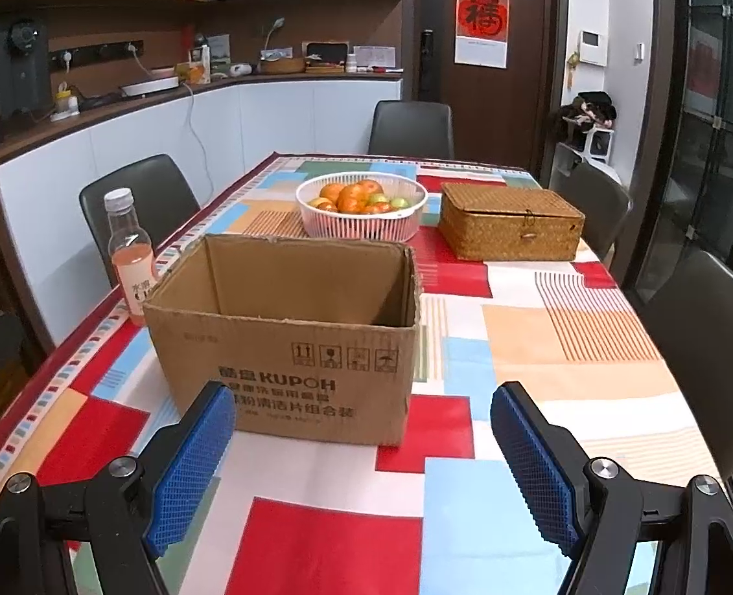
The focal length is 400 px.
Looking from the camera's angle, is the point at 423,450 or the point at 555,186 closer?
the point at 423,450

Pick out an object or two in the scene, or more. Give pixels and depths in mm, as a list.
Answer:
- lidded wicker box (511, 220): 641 mm
- open brown cardboard box (291, 360): 308 mm

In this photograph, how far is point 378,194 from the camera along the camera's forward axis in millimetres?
767

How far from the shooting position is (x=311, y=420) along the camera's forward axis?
351mm

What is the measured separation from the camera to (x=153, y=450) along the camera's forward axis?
8.2cm

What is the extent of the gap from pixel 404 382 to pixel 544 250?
49.3 centimetres

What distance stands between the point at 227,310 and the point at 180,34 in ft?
7.435

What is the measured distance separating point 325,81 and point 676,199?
1.864 metres

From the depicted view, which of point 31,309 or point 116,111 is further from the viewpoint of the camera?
point 116,111

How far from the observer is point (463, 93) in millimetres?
2221

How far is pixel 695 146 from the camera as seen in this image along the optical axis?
48.16 inches

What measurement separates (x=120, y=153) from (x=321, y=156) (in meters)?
0.708

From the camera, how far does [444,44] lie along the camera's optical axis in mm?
2052

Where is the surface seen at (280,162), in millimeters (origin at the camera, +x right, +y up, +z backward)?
(-279, 435, -1219)

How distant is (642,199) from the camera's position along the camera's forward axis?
163.4 centimetres

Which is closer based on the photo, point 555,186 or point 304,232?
point 304,232

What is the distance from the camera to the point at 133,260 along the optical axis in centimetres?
45.9

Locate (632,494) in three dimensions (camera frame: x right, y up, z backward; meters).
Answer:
(0.058, -0.044, -0.065)
